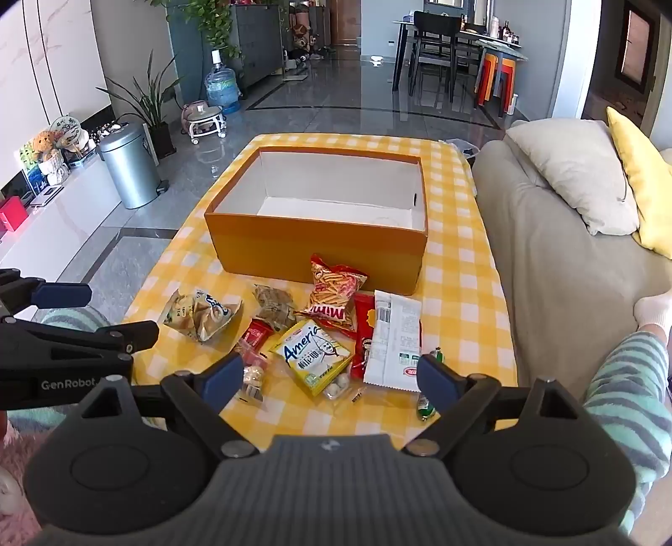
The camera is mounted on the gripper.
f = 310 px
<question>Need depth of the sofa at column 546, row 251 from the camera. No need to be exact.</question>
<answer>Approx. 55 centimetres</answer>
<question>Can you tell how far the surface at column 300, row 232 is from the camera? No need to be exact.</question>
<answer>Approx. 39 centimetres</answer>
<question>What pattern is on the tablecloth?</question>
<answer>It has a yellow and white checked pattern.</answer>
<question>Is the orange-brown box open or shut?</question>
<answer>Open</answer>
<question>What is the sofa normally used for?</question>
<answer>Sitting or lounging on</answer>
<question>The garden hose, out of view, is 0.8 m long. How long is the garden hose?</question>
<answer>0.8 m</answer>
